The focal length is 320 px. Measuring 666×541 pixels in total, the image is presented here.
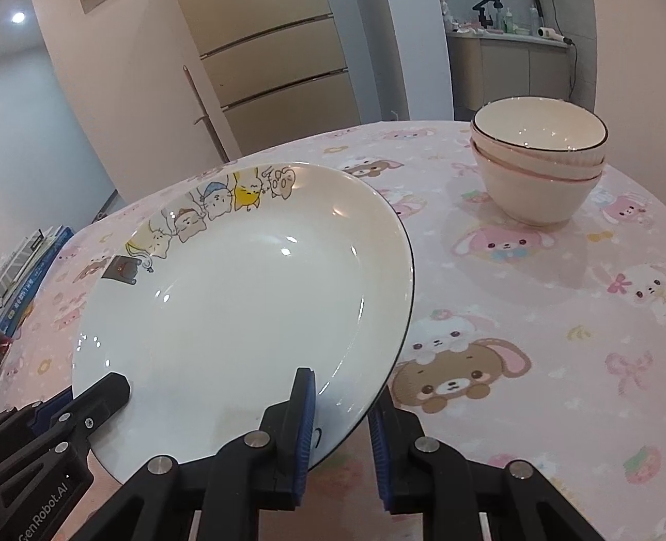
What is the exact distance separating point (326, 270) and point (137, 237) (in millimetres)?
142

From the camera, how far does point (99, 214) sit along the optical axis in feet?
9.439

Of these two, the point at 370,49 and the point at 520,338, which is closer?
the point at 520,338

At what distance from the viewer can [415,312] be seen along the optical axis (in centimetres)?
20.4

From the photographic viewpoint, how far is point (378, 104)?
1.698 meters

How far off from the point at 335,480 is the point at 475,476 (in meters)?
0.100

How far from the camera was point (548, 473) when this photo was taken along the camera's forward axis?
108 mm

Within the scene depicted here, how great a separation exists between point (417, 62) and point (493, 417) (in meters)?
1.468

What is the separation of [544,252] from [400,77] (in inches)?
53.70

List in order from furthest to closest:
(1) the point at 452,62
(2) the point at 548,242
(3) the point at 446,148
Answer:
(1) the point at 452,62, (3) the point at 446,148, (2) the point at 548,242

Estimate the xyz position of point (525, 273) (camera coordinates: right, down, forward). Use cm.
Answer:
(14.1, 0.0, 20.3)

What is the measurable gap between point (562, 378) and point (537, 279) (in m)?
0.080

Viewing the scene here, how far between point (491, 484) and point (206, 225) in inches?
8.53

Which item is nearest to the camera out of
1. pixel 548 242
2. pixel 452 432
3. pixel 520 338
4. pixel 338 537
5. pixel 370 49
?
pixel 338 537

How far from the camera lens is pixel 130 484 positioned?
0.051m

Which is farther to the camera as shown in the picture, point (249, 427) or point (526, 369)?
point (526, 369)

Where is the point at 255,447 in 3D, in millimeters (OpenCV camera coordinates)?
(-20, 44, 69)

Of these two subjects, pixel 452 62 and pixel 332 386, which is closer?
pixel 332 386

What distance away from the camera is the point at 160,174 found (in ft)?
5.428

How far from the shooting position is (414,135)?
1.373 ft

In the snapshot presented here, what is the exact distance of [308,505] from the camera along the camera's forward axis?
129mm

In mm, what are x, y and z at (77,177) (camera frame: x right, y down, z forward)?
(-2750, -1084, 2497)

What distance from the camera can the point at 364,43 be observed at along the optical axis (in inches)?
56.68
